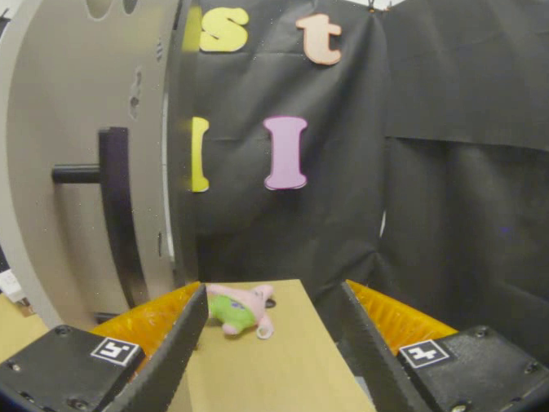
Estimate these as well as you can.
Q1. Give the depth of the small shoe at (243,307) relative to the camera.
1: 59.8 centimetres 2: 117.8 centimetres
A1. 1: 59.8 centimetres

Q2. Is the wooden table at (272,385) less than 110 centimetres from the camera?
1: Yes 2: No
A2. 1: Yes

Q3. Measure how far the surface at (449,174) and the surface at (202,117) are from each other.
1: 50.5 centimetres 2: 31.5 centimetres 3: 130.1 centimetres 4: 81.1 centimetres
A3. 4: 81.1 centimetres

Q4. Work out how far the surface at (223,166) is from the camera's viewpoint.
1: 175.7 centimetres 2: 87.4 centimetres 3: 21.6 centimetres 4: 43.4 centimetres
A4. 2: 87.4 centimetres

